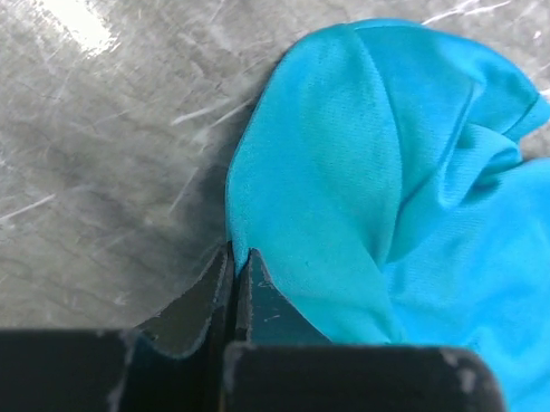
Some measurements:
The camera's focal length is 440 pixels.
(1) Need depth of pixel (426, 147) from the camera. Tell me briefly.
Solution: The camera is separated from pixel (426, 147) by 196 millimetres.
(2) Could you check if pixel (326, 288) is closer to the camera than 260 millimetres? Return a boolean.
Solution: true
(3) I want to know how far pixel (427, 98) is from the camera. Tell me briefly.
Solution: The camera is separated from pixel (427, 98) by 194 millimetres.
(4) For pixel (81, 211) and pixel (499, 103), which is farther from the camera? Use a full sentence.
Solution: Ranking pixel (81, 211) and pixel (499, 103) by depth, the farther comes out as pixel (499, 103).
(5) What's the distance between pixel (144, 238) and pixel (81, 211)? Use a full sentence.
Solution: In the real scene, pixel (144, 238) and pixel (81, 211) are separated by 25 millimetres, point to point.
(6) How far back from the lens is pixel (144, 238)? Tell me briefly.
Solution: The photo places pixel (144, 238) at a depth of 166 millimetres.
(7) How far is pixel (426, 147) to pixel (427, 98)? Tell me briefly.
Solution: Going straight from pixel (426, 147) to pixel (427, 98) covers 21 millimetres.
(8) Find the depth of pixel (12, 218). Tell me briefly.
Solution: The distance from the camera to pixel (12, 218) is 142 millimetres.
